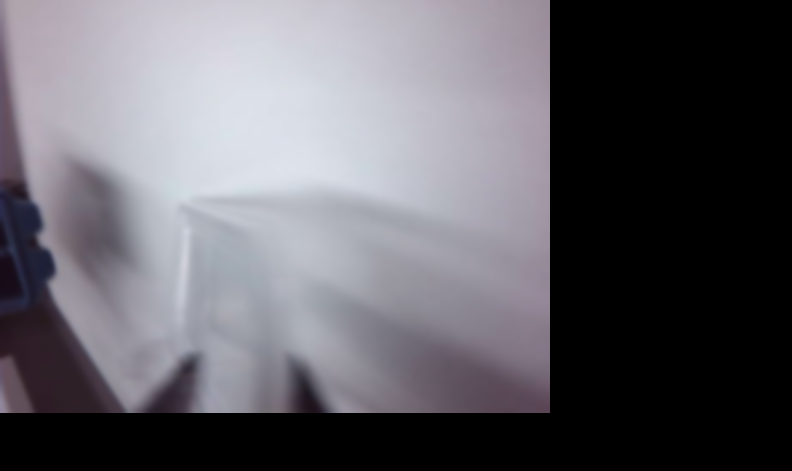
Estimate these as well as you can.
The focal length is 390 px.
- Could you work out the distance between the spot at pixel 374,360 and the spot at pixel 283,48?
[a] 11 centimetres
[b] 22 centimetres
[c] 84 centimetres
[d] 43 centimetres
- a
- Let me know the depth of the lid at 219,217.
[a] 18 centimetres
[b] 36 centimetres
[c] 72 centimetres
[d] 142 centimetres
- a
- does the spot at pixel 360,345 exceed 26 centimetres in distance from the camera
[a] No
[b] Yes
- a
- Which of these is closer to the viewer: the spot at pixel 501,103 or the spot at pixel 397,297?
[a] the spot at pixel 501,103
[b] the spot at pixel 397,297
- a
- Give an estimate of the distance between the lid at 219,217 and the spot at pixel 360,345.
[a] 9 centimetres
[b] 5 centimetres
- a
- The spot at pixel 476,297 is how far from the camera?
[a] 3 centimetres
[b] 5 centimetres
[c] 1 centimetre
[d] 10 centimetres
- d
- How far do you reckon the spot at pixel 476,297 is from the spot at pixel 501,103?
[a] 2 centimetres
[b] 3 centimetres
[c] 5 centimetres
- c
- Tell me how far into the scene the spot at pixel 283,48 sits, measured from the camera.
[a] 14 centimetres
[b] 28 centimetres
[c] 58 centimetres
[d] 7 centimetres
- a
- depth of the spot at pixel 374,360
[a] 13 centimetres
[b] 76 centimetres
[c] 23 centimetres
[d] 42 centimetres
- a
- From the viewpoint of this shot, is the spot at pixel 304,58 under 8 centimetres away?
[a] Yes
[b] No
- b
